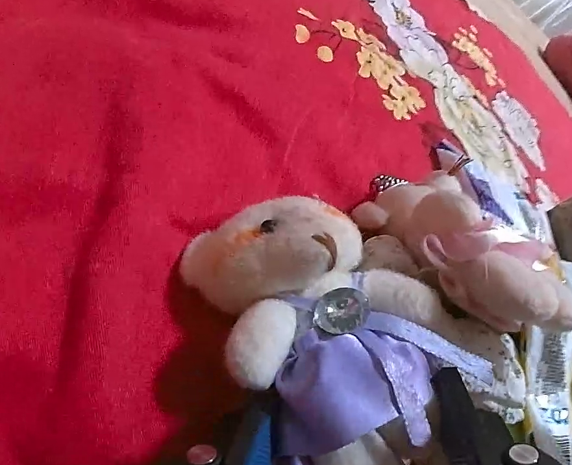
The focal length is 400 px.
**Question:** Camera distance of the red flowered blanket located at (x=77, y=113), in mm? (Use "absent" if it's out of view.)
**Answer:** 128 millimeters

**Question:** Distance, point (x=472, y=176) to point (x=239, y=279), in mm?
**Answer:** 168 millimeters

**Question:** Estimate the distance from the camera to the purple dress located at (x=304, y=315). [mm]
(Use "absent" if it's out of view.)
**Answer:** 105 millimeters

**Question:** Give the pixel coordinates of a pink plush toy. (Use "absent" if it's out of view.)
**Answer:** (x=473, y=250)

